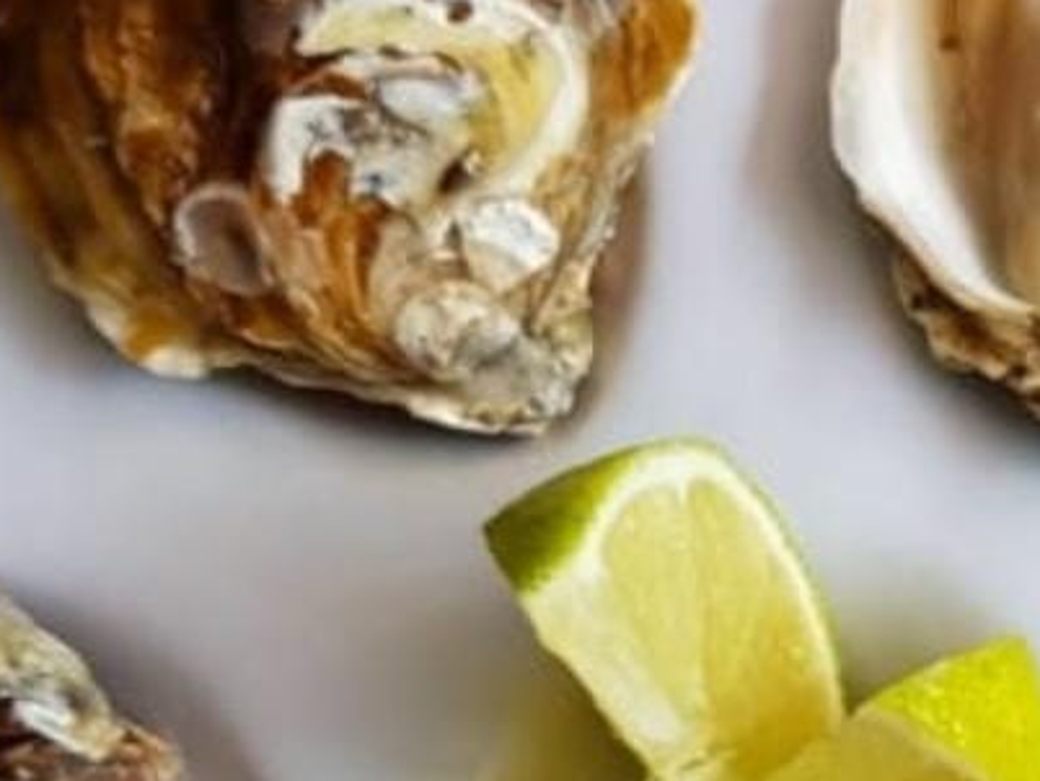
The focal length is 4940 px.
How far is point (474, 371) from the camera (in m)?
0.50
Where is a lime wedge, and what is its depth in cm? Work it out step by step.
Pixel: (676, 614)
Edge pixels: (573, 469), (780, 766)
Apparent size = √((780 - 573)² + (766 - 469)²) = 362 px
Actual size ≈ 3.6 cm
Depth = focal length × actual size / apparent size = 4940 × 3.6 / 362 = 49.1 cm
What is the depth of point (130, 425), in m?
0.51
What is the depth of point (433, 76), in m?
0.49
